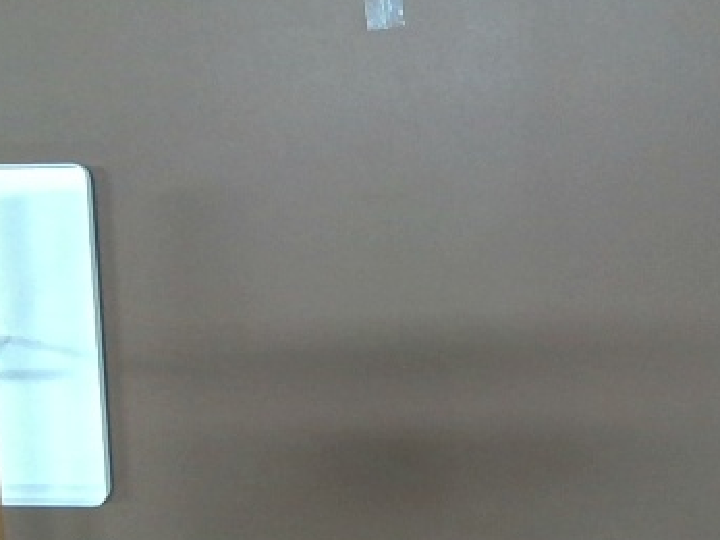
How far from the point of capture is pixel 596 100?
51.7 cm

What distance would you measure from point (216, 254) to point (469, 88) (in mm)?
204

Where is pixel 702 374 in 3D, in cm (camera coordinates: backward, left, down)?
(-52.9, -23.1, 7.1)

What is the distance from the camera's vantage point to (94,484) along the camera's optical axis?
1.895 feet

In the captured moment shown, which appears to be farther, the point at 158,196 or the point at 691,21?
the point at 158,196

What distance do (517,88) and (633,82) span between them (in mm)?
76

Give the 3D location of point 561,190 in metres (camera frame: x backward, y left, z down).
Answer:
(-0.526, -0.134, -0.053)

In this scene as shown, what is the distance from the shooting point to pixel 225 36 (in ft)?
1.766

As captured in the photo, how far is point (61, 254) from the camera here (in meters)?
0.563

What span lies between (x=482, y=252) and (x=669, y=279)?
0.413 feet

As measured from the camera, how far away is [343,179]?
1.773ft

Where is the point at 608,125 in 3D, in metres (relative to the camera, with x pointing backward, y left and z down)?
(-0.518, -0.164, -0.095)

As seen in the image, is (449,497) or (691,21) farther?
(449,497)

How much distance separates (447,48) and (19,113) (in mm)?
293

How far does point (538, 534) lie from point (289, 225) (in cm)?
27.4

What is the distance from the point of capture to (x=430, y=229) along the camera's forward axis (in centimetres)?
53.8

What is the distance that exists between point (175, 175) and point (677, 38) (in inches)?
13.56

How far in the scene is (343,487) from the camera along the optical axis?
564mm

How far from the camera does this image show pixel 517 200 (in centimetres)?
53.0

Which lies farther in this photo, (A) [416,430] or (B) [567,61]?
(A) [416,430]

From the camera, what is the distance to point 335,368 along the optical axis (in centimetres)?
55.5
